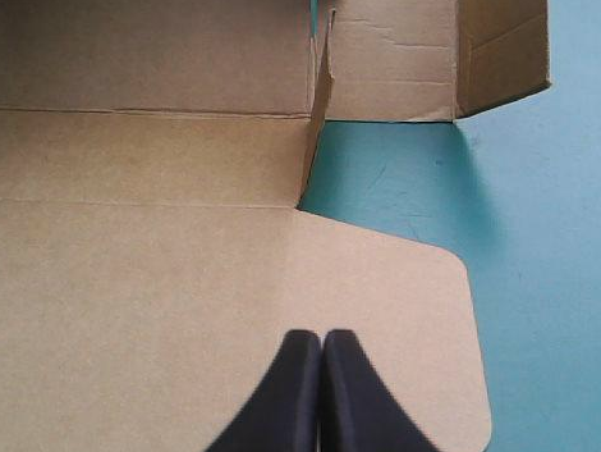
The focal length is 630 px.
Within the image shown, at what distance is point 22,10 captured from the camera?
0.474 meters

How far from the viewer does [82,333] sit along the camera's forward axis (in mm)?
317

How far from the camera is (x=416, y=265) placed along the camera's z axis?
344mm

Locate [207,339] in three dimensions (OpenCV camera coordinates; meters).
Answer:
(-0.045, 0.055, 0.311)

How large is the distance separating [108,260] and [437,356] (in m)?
0.184

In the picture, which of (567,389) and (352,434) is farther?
(567,389)

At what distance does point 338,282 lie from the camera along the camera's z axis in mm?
336

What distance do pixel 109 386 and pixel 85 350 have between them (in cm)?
2.6

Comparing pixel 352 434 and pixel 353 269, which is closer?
pixel 352 434

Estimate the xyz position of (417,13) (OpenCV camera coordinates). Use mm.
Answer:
(89, -161, 476)

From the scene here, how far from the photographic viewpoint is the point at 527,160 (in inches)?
16.30

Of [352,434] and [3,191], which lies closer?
[352,434]

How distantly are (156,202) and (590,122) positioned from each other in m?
0.303

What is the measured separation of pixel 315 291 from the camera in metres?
0.332

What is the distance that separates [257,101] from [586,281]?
256mm

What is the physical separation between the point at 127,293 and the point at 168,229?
50 mm

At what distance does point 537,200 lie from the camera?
385mm

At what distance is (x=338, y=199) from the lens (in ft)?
1.293

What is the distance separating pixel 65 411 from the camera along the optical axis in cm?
28.5

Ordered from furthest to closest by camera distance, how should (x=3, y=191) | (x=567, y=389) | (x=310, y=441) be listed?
(x=3, y=191) > (x=567, y=389) > (x=310, y=441)

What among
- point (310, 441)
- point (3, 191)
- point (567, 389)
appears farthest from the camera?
point (3, 191)

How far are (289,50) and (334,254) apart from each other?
0.626 ft

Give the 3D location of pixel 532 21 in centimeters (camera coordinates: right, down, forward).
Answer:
(13.9, -12.3, 37.6)
